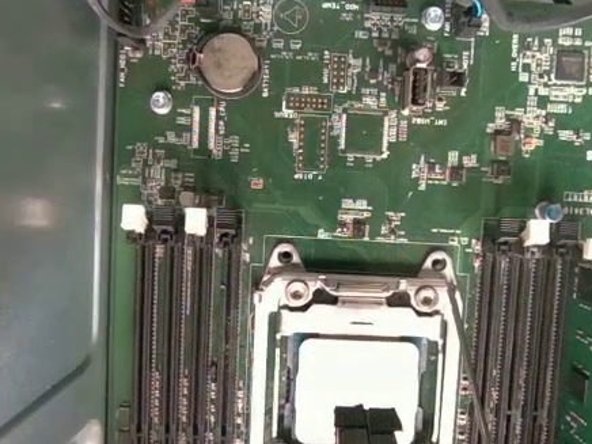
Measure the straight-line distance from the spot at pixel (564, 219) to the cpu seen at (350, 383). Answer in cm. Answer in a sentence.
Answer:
From the spot at pixel (564, 219) to the cpu seen at (350, 383) it is 10.1 cm.
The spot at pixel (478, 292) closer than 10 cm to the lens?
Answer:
No
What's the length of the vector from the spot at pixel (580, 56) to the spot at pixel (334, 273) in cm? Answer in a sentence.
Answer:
The spot at pixel (580, 56) and the spot at pixel (334, 273) sit about 12.1 cm from each other.
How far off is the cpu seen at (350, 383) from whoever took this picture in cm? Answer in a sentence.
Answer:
From the viewpoint of this photo, the cpu seen at (350, 383) is 19.3 cm away.
